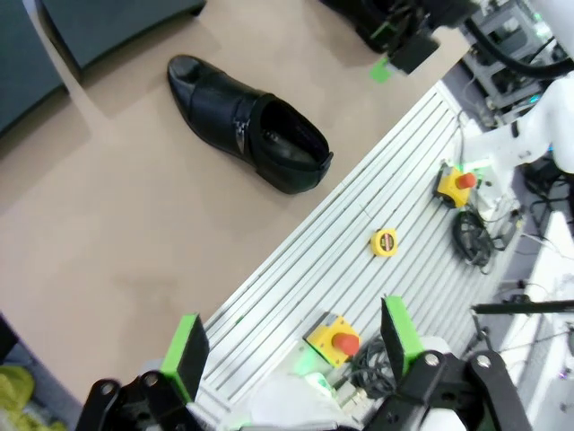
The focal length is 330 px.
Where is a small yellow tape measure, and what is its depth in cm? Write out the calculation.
Pixel: (385, 243)
Endpoints: (383, 228), (383, 256)
Apparent size = 256 - 228 = 28 px
Real size ≈ 5.9 cm
Distance from the camera = focal length * real size / apparent size = 330 * 5.9 / 28 = 69.5 cm
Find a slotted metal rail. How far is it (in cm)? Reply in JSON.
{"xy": [359, 206], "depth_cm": 68.5}
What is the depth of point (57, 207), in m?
0.352
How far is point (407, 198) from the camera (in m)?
0.740
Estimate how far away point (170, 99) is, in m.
0.429
